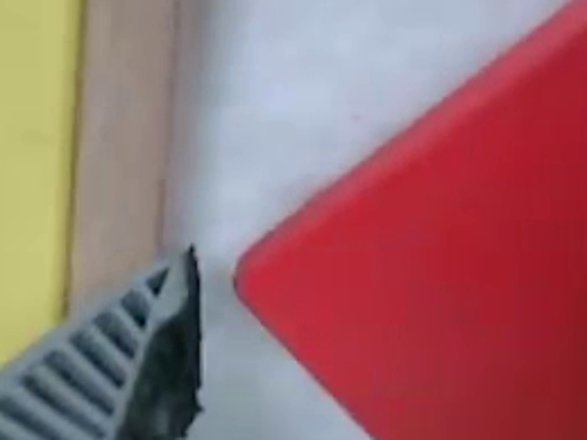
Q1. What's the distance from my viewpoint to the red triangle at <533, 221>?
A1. About 12.1 centimeters from the camera.

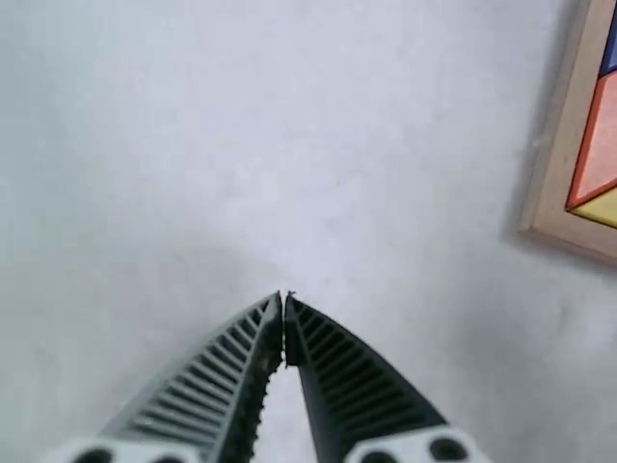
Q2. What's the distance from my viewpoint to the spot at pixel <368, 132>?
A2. About 15.6 centimeters from the camera.

